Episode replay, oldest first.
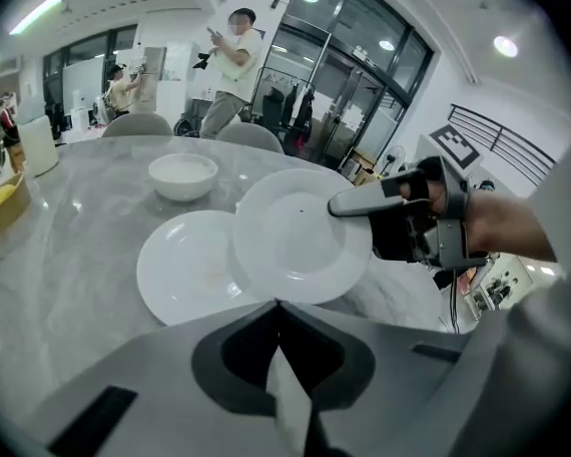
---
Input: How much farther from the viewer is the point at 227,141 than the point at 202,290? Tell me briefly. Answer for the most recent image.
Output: Depth difference is 37.5 cm.
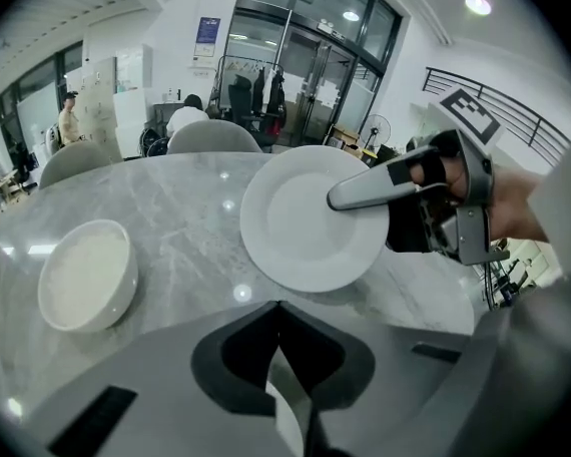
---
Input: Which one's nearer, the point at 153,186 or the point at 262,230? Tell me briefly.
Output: The point at 262,230, by the look of it.
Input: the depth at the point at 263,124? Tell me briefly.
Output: Maybe 215.7 cm.
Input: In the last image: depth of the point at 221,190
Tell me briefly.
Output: It's 23.5 cm away.
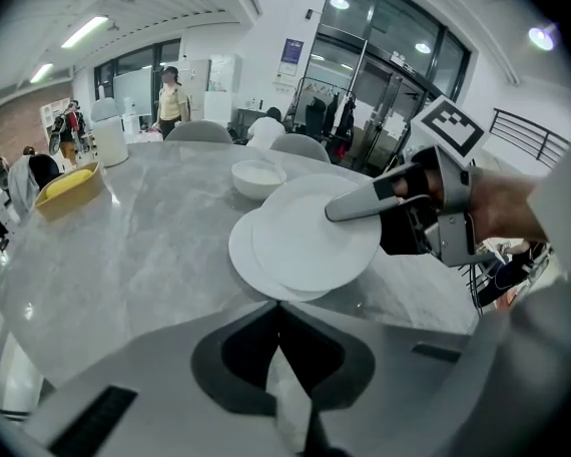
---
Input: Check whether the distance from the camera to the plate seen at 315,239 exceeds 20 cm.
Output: no
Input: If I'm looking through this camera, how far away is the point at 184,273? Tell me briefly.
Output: Close to 14.5 cm.
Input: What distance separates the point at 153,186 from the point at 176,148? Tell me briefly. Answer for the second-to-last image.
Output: I'd say 21.3 cm.
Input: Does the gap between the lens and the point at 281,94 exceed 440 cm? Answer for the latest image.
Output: no
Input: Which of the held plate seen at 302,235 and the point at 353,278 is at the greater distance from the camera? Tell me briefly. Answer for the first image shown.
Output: The held plate seen at 302,235 is the more distant one.
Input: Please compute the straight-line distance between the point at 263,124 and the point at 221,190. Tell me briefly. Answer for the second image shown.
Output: Roughly 253.7 cm.
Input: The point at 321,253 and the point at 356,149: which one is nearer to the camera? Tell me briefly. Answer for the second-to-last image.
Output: I'd say the point at 321,253.
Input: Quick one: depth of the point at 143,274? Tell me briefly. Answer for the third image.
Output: Around 12.6 cm.
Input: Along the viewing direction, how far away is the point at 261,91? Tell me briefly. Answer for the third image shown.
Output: The depth is 216.2 cm.
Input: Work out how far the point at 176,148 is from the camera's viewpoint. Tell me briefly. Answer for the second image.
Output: It's roughly 32.8 cm from the lens.
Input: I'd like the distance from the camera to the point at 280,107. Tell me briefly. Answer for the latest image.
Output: Maybe 237.3 cm.
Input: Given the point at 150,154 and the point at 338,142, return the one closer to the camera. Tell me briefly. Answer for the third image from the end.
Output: Going with the point at 150,154.
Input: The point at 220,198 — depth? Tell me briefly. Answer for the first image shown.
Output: Roughly 23.6 cm.
